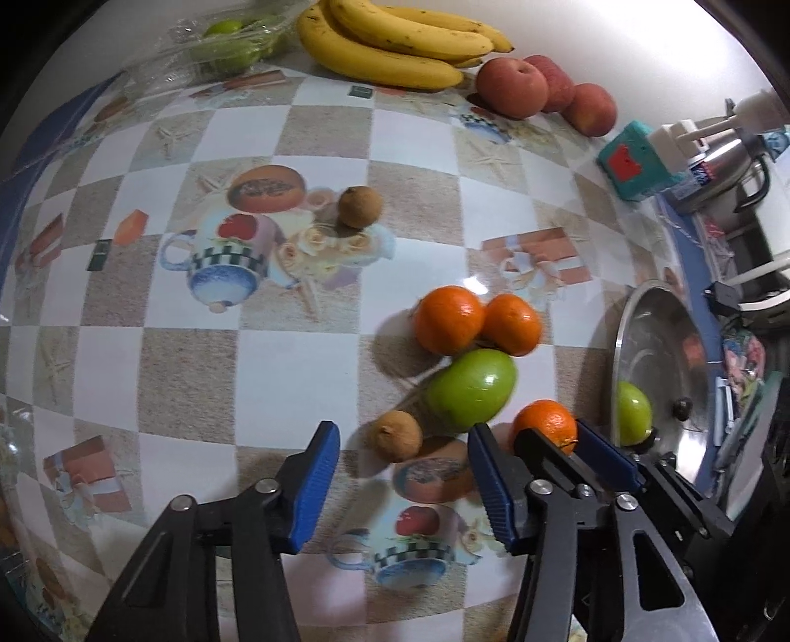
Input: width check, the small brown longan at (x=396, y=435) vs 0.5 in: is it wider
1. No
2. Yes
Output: 2
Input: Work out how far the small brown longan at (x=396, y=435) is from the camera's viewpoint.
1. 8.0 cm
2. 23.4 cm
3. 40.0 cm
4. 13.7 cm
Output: 4
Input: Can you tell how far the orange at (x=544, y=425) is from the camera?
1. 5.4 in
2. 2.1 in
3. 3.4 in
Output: 1
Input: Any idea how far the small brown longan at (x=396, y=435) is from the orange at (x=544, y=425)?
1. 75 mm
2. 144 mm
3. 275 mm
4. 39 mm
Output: 1
